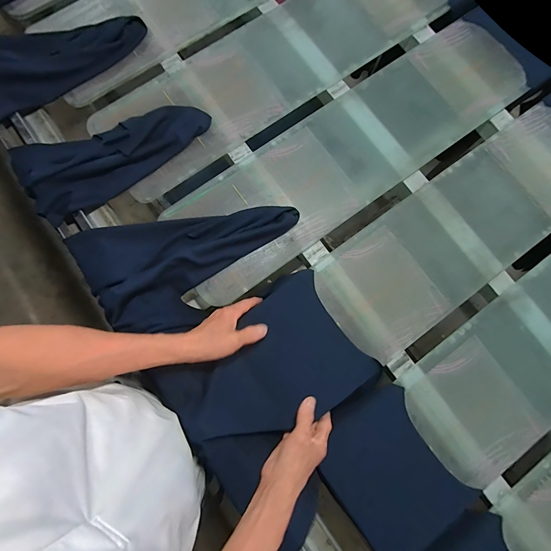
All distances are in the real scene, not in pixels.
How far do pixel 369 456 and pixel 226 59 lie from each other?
737mm

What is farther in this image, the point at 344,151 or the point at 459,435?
the point at 344,151

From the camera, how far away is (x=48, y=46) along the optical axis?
1.823 ft

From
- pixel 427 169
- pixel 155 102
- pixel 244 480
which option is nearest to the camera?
pixel 244 480

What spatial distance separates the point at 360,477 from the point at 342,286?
29.6cm

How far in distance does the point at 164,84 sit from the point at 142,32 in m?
0.112

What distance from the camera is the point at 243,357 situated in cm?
48.5

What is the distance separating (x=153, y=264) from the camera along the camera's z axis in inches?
19.41

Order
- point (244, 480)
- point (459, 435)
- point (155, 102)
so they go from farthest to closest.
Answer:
point (155, 102) → point (459, 435) → point (244, 480)

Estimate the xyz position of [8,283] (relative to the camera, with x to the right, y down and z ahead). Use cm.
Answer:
(-110.2, 3.3, 126.2)

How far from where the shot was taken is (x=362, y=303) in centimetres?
53.0

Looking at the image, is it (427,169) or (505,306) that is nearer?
(505,306)

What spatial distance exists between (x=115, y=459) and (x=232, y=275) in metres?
0.299

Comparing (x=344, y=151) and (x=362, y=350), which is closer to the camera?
(x=362, y=350)

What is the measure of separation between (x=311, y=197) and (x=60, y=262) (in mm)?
1214

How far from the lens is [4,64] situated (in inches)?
20.35

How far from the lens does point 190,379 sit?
1.542 ft

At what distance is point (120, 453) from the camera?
0.954 ft

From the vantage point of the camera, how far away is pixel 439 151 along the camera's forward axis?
1.903 ft

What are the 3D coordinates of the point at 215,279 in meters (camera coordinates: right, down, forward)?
(-0.101, 0.005, 0.518)

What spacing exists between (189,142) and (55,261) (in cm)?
107.9

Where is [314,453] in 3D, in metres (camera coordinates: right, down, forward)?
(0.053, 0.243, 0.434)

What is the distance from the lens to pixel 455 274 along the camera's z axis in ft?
1.790
